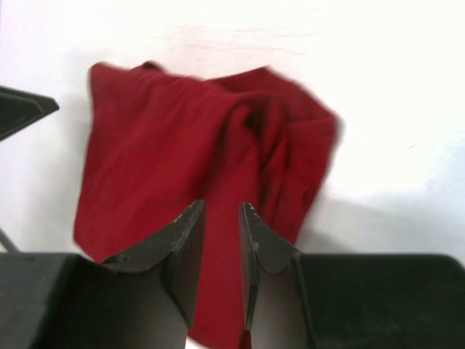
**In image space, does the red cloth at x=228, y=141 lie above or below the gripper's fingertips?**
above

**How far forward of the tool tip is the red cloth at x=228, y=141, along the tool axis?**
6.6 centimetres

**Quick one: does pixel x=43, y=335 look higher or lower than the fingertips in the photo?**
lower

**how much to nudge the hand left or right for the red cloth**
0.3 centimetres right

